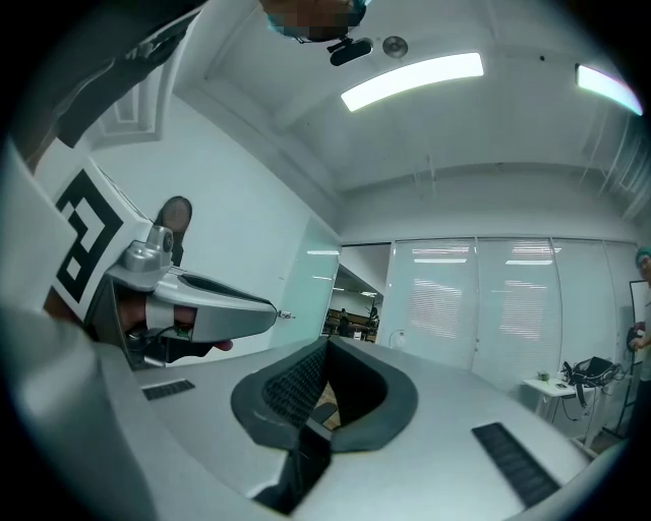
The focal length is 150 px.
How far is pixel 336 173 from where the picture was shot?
2.43 m

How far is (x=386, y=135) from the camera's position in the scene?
1588 millimetres

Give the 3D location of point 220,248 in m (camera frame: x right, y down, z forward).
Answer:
(-0.959, -0.097, 1.218)

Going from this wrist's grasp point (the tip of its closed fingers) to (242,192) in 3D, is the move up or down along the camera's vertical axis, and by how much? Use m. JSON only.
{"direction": "up", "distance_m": 0.711}

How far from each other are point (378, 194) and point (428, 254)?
1379 millimetres

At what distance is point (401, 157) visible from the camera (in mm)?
1792

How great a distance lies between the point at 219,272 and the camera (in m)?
1.22

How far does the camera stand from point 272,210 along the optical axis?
1.59m

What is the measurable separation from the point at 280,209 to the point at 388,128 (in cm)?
166.5

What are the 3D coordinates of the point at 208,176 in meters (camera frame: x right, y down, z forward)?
(-1.062, -0.741, 1.070)

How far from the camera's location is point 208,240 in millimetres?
1136

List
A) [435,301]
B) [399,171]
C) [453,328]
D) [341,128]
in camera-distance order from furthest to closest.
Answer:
[399,171] → [341,128] → [435,301] → [453,328]

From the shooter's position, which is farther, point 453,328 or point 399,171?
point 399,171

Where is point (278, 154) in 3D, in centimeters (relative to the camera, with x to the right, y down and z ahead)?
(-68.8, -148.3, 186.2)

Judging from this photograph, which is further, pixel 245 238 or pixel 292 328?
pixel 292 328

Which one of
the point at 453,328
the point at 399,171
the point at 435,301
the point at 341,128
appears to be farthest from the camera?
the point at 399,171

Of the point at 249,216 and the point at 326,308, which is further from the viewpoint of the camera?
the point at 326,308

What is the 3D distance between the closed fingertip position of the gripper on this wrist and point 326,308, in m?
2.31

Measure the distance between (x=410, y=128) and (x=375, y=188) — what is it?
46.65 inches

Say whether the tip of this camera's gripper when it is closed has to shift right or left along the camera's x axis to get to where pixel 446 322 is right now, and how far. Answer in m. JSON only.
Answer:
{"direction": "right", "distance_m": 1.242}

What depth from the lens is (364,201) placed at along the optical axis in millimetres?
2619

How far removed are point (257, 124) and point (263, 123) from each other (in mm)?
100

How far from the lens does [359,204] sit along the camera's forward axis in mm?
2682

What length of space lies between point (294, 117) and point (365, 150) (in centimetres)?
107.3

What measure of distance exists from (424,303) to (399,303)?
0.30 meters

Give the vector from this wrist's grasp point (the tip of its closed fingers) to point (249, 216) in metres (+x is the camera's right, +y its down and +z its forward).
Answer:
(-0.766, -0.486, 1.305)

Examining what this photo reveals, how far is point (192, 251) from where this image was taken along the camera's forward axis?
3.423 feet
